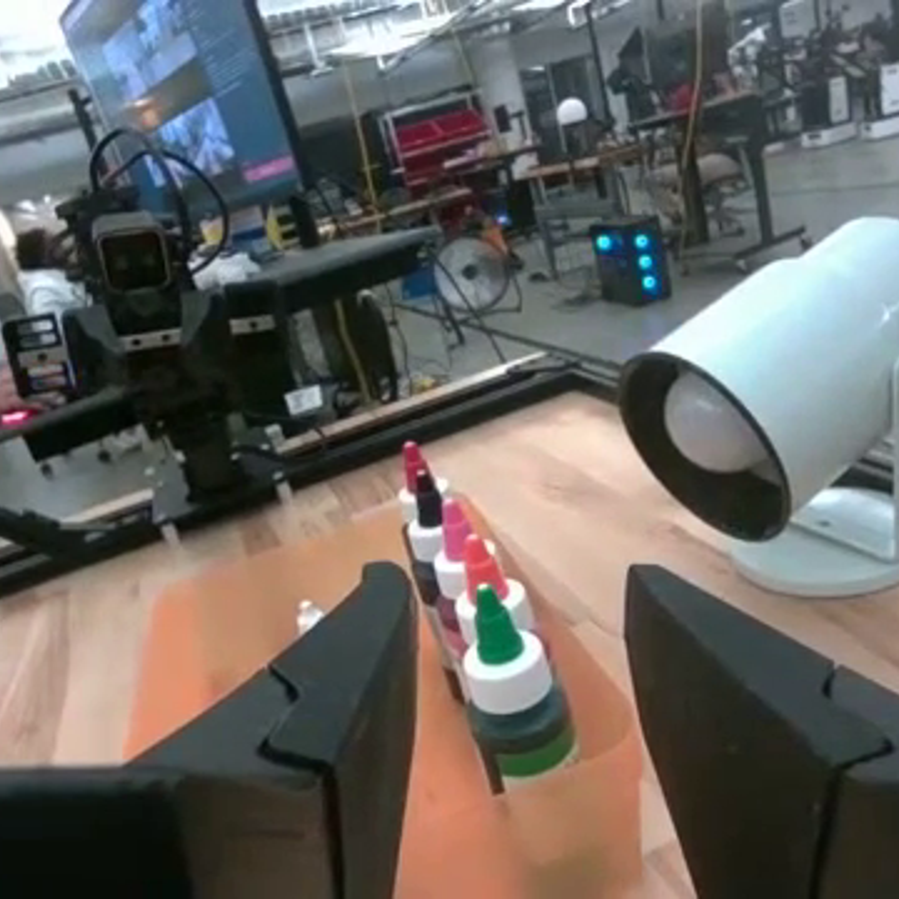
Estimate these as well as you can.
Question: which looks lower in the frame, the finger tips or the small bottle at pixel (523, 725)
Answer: The small bottle at pixel (523, 725) is lower in the frame.

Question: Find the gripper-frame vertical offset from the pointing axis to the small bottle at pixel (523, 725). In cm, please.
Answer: Go 12 cm down.

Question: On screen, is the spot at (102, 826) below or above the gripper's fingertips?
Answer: In the frame, the spot at (102, 826) is below the gripper's fingertips.

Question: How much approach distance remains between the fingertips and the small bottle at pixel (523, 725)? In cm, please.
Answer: Something like 12 cm.

